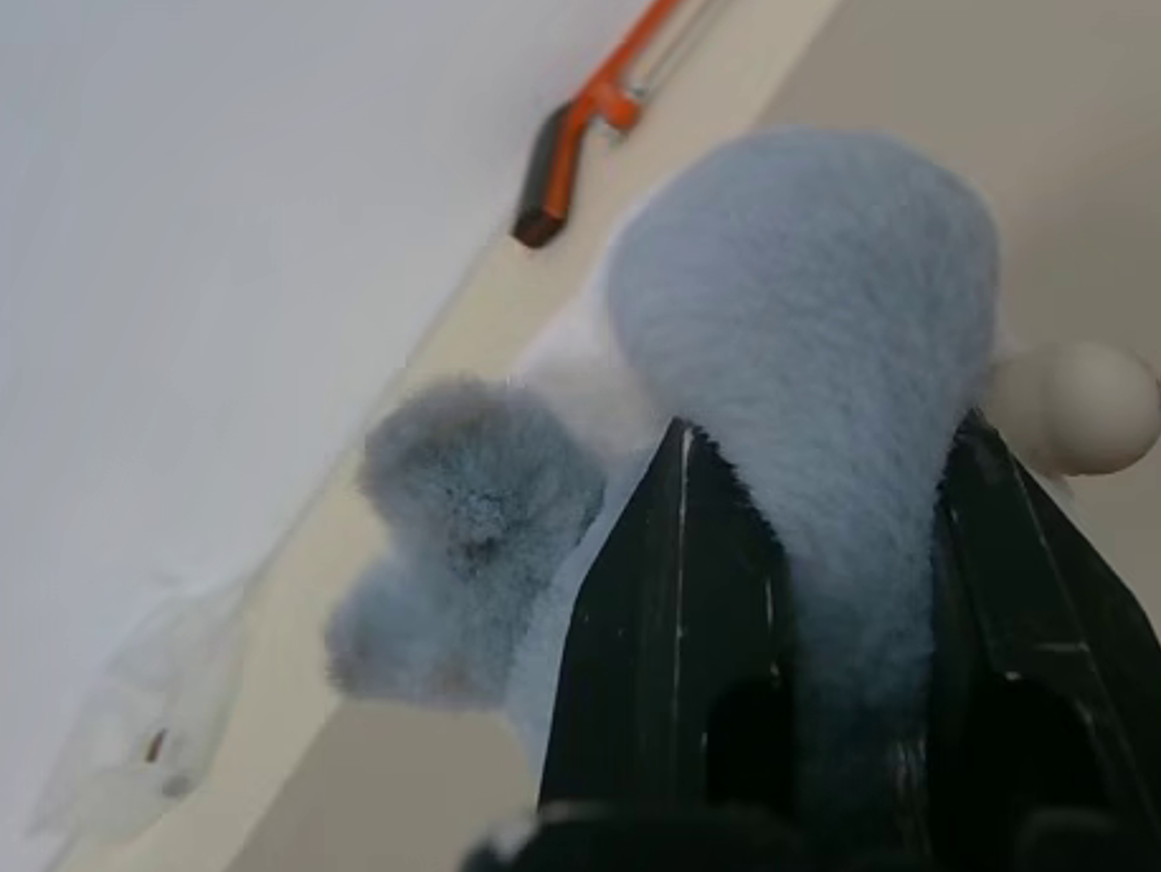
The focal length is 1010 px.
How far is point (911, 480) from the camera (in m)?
0.073
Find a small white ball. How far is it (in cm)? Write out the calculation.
Pixel: (1081, 406)
Edges: (1074, 343), (1074, 475)
Size in the image = 475 − 343 = 132 px
True size ≈ 1.3 cm
Depth = focal length × true size ÷ size in the image = 1010 × 1.3 ÷ 132 = 9.9 cm
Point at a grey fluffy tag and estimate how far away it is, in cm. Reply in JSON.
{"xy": [807, 287], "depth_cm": 8.1}
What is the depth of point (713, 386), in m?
0.081
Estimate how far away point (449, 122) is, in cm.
53.6
